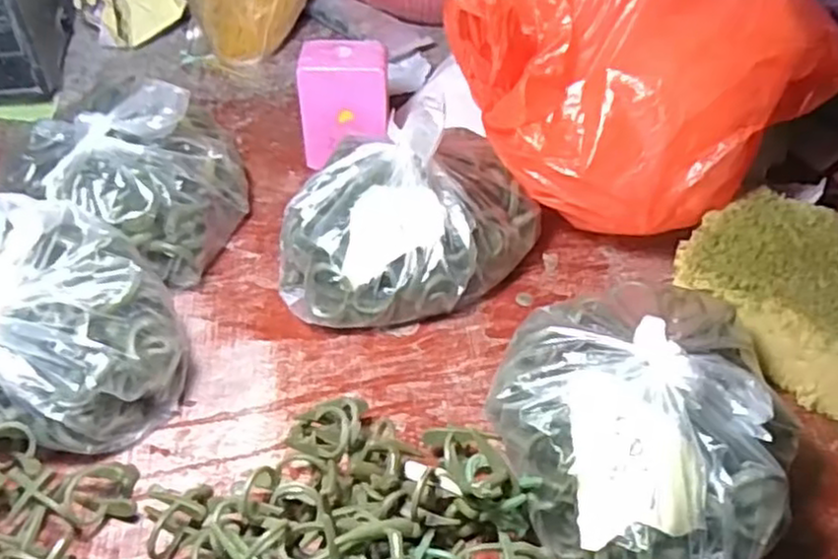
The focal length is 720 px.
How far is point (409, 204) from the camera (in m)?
0.337
